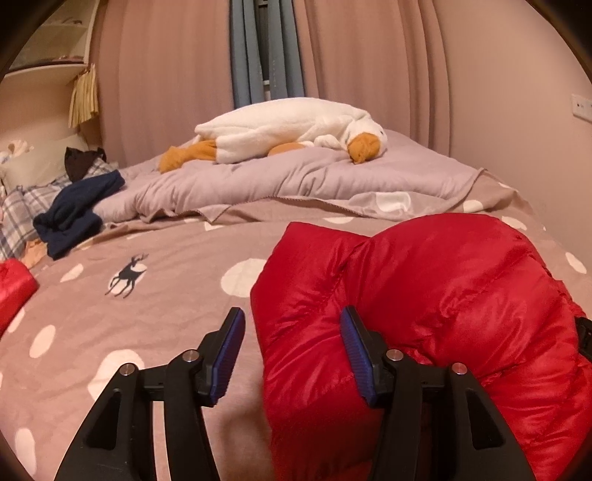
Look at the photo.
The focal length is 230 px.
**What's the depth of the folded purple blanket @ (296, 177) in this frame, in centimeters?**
41

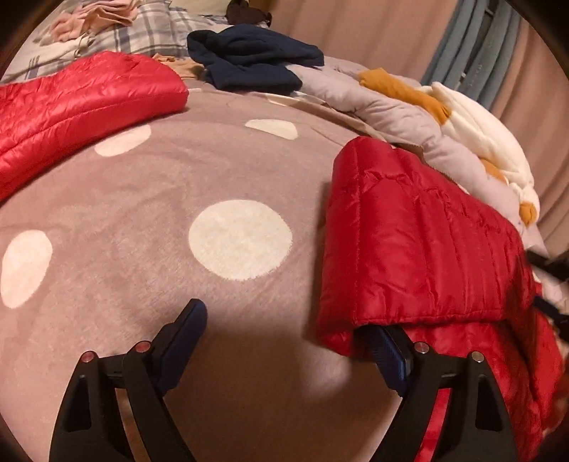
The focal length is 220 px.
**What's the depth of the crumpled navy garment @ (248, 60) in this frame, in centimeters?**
36

